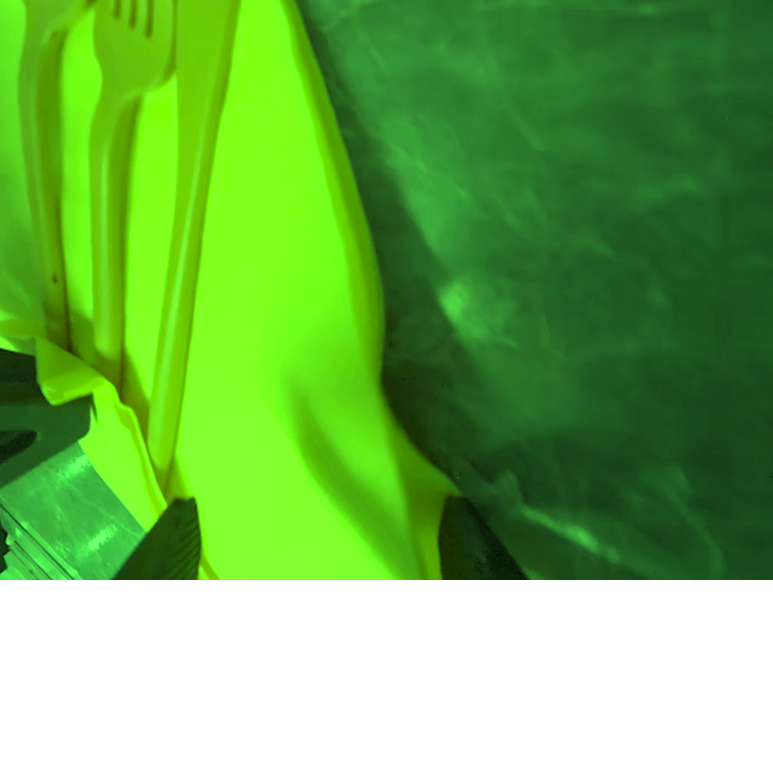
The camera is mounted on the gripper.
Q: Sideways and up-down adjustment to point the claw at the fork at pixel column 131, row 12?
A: 0.034 meters left, 0.082 meters up
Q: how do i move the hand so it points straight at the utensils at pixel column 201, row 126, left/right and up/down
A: 0.021 meters left, 0.064 meters up
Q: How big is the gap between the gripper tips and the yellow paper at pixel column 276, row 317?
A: about 0.038 meters
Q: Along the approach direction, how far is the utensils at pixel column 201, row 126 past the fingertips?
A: about 0.032 meters
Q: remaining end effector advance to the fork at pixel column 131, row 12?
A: about 0.041 meters
